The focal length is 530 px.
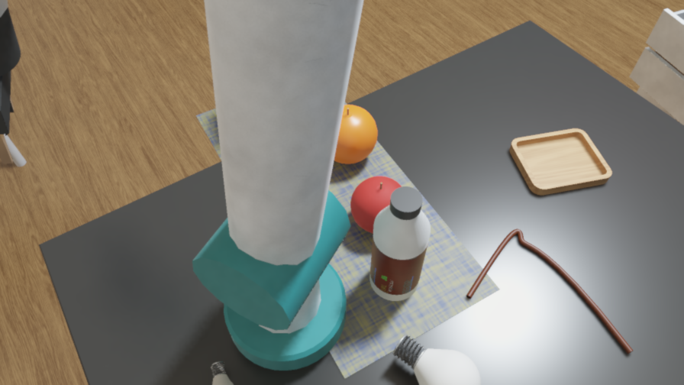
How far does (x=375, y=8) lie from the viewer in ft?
6.686

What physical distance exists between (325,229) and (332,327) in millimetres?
136

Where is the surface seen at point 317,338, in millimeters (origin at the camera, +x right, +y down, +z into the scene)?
(-24, 148, 537)

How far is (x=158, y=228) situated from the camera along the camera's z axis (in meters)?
0.662

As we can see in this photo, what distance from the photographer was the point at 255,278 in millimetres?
411

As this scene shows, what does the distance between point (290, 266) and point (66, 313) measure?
1.056 ft

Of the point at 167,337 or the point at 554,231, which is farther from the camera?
the point at 554,231

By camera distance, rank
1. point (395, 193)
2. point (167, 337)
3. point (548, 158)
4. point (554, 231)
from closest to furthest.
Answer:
point (395, 193), point (167, 337), point (554, 231), point (548, 158)

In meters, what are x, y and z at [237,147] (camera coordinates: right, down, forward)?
(-0.061, -0.027, 0.309)

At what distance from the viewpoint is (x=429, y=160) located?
2.387ft

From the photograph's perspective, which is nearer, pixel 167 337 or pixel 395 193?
pixel 395 193

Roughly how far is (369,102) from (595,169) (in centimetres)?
32.8

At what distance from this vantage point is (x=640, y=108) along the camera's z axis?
0.787 meters

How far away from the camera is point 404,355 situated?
0.528 metres

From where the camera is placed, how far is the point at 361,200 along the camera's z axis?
2.019 feet

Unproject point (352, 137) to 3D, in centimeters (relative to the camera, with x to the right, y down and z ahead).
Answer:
(1.3, -7.0, 66.9)

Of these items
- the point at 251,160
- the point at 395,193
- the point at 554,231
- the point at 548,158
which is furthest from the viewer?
the point at 548,158

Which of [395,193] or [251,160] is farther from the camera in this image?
[395,193]

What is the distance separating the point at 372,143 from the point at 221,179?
20.8cm

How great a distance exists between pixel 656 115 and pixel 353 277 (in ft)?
1.713

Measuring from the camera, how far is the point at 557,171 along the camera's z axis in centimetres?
71.1

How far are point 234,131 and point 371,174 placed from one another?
42.6 centimetres

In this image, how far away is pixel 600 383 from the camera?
0.544 metres
